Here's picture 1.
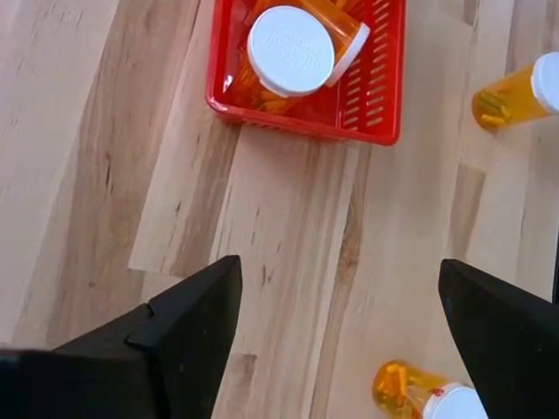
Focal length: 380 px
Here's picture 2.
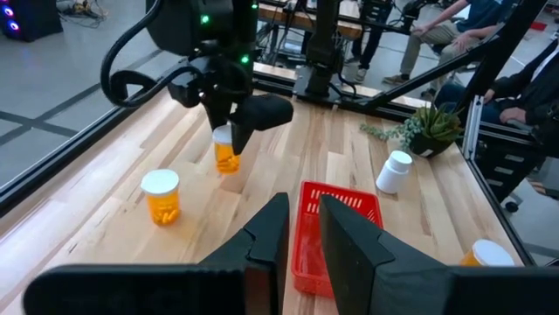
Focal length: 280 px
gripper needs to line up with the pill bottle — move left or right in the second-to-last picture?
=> right
